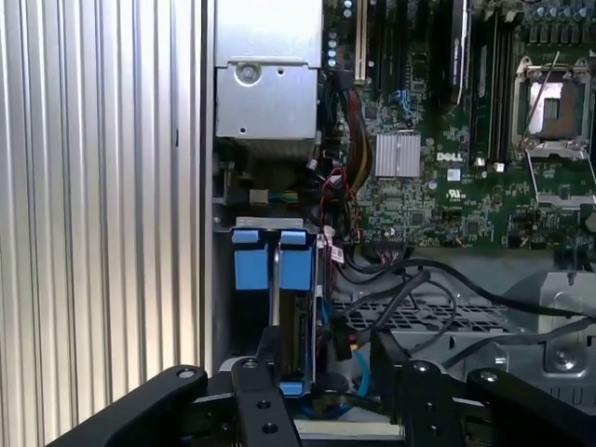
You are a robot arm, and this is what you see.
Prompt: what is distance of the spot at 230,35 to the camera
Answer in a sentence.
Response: The z-distance from the camera to the spot at 230,35 is 8.8 inches.

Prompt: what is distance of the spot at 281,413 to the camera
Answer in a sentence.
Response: The z-distance from the camera to the spot at 281,413 is 3.5 inches.

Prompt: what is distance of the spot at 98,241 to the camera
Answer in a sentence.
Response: The z-distance from the camera to the spot at 98,241 is 15.7 inches.

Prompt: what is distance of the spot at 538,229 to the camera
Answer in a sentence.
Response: The z-distance from the camera to the spot at 538,229 is 14.8 inches.

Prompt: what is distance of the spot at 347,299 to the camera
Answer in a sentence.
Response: The z-distance from the camera to the spot at 347,299 is 15.5 inches.

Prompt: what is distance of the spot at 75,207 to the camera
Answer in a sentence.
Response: The z-distance from the camera to the spot at 75,207 is 15.6 inches.

